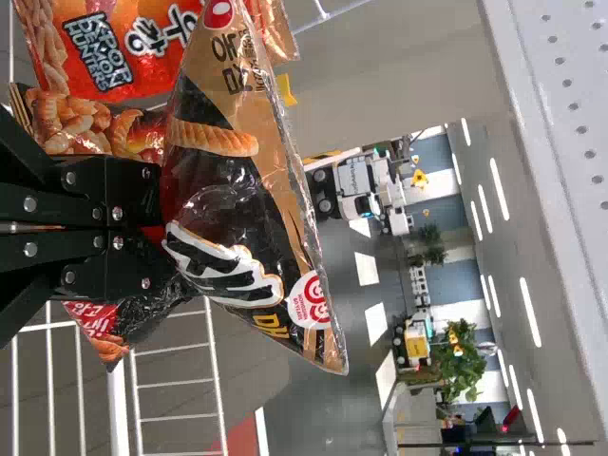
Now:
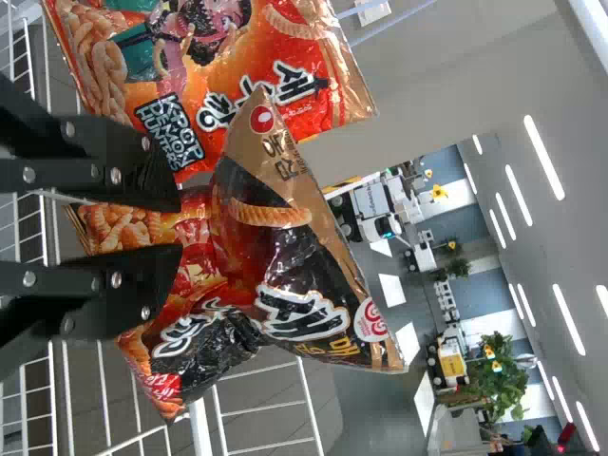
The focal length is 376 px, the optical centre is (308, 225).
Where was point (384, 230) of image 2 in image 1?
[363, 209]
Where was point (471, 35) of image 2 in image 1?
[460, 17]
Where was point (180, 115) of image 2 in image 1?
[109, 35]
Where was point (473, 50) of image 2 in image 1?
[459, 33]
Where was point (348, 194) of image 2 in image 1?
[331, 169]
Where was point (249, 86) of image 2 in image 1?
[177, 16]
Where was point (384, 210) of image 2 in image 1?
[365, 189]
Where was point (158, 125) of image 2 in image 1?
[86, 42]
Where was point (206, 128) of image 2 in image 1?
[135, 52]
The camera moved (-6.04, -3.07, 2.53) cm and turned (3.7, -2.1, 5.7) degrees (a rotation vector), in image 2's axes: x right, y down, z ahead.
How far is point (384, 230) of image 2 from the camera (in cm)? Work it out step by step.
Same point in image 1: (363, 209)
Lens distortion: small
Corrected for the turn = (363, 209) rotated by (-3.7, 2.1, -5.7) degrees = (376, 227)
Shift in x = 376 − 384 = -8 px, too small to triangulate
Depth by eye ≈ 386.4 cm
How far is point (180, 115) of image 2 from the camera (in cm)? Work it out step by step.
Same point in image 1: (109, 35)
Lens distortion: small
Corrected for the turn = (109, 35) rotated by (-3.7, 2.1, -5.7) degrees = (116, 87)
Shift in x = 116 − 180 = -64 px
Pixels from centre = 116 − 308 = -192 px
Depth = (focal length × move right − pixels from centre × move ahead) ÷ shift = (376 × (-6.04) − (-192) × 2.53) ÷ (-64) = (-2271.04 − (-485.76)) ÷ (-64) = -1785.28 ÷ (-64) = 27.9 cm
